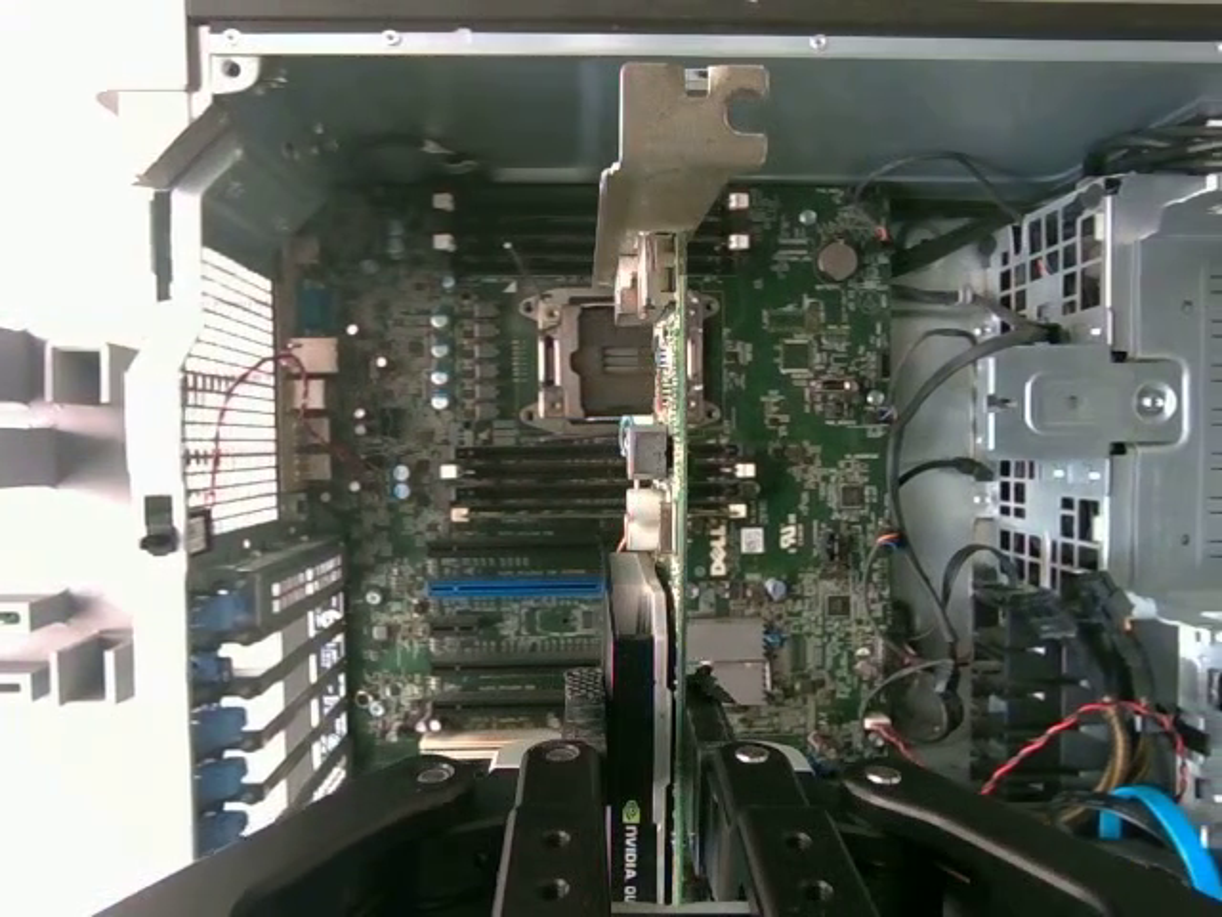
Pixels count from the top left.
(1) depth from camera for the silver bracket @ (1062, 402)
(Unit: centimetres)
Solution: Approximately 31.8 cm.
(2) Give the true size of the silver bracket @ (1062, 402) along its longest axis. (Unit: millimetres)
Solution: I'd guess 87 mm.
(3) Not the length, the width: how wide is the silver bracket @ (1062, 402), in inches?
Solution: Best guess: 1.9 in.
